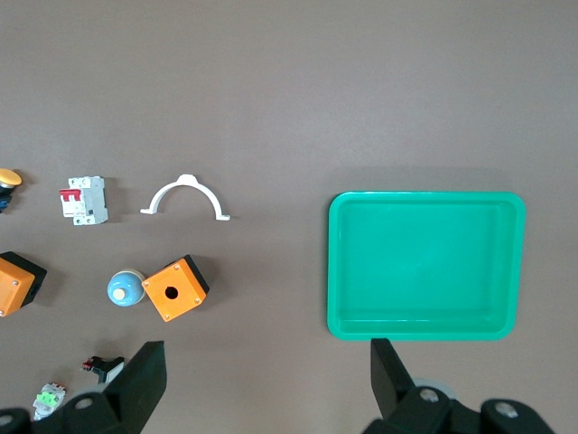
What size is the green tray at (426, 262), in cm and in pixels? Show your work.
True size ~ 32.8 cm
Opposite edges: (328, 265), (520, 265)
Size in the image = 520 - 328 = 192 px
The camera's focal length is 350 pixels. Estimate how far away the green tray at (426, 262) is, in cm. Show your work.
Depth = focal length * true size / size in the image = 350 * 32.8 / 192 = 59.8 cm
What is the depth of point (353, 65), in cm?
57.6
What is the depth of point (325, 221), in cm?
61.6
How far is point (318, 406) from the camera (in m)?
0.670
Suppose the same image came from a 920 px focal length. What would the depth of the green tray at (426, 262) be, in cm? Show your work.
Depth = focal length * true size / size in the image = 920 * 32.8 / 192 = 157.2 cm
